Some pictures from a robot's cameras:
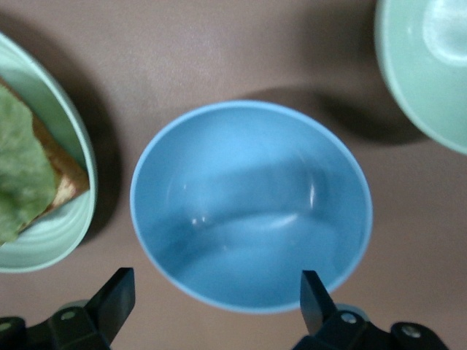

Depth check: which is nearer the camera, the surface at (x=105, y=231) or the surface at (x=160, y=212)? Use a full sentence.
For the surface at (x=105, y=231) versus the surface at (x=160, y=212), closer to the camera is the surface at (x=160, y=212).
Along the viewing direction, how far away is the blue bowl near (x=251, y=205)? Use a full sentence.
From where the picture was taken, the blue bowl near (x=251, y=205) is about 209 millimeters away.
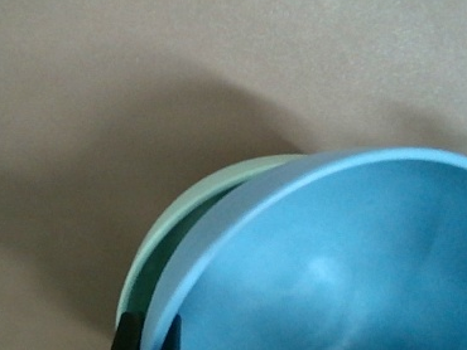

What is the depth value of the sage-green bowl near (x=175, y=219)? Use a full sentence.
The distance from the camera to the sage-green bowl near (x=175, y=219) is 164 millimeters.
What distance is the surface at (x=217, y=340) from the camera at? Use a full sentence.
The z-distance from the camera to the surface at (x=217, y=340) is 184 millimeters.
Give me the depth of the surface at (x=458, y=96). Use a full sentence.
The surface at (x=458, y=96) sits 224 millimeters from the camera.
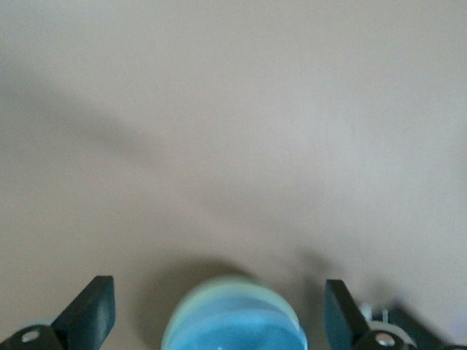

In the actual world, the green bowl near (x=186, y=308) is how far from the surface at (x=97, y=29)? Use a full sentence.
The straight-line distance between the green bowl near (x=186, y=308) and the surface at (x=97, y=29) is 248 millimeters.
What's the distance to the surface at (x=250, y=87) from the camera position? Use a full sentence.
From the viewpoint of this photo, the surface at (x=250, y=87) is 328 millimeters away.
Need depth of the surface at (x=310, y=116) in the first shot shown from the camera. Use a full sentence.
Along the camera's viewing axis, the surface at (x=310, y=116) in the first shot shown is 188 millimeters out.
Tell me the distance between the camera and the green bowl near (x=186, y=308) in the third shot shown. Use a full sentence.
Judging by eye, the green bowl near (x=186, y=308) in the third shot shown is 311 millimeters from the camera.
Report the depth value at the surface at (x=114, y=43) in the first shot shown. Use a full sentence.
The range from the camera to the surface at (x=114, y=43) in the first shot shown is 182 millimeters.
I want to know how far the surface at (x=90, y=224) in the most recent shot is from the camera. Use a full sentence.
The range from the camera to the surface at (x=90, y=224) in the most recent shot is 340 millimeters.
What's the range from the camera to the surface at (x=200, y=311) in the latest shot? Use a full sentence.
The surface at (x=200, y=311) in the latest shot is at a depth of 285 millimeters.
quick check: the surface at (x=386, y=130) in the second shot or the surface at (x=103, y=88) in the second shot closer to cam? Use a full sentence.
Comparing how far the surface at (x=386, y=130) in the second shot and the surface at (x=103, y=88) in the second shot are from the camera, the nearer is the surface at (x=103, y=88) in the second shot.
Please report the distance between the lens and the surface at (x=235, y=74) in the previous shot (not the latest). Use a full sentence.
From where the picture was taken, the surface at (x=235, y=74) in the previous shot (not the latest) is about 202 millimeters away.
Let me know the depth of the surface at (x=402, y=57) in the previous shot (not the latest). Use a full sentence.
In camera coordinates, the surface at (x=402, y=57) in the previous shot (not the latest) has a depth of 213 millimeters.
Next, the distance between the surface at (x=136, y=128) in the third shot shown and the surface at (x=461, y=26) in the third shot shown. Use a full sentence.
The distance from the surface at (x=136, y=128) in the third shot shown to the surface at (x=461, y=26) in the third shot shown is 332 millimeters.
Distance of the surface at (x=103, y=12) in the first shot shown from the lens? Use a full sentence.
Measured from the camera, the surface at (x=103, y=12) in the first shot shown is 176 millimeters away.
